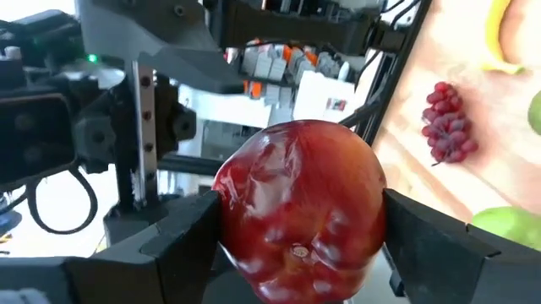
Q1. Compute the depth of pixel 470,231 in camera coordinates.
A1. 0.068 metres.

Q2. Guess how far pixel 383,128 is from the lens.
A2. 0.617 metres.

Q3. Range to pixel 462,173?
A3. 0.392 metres.

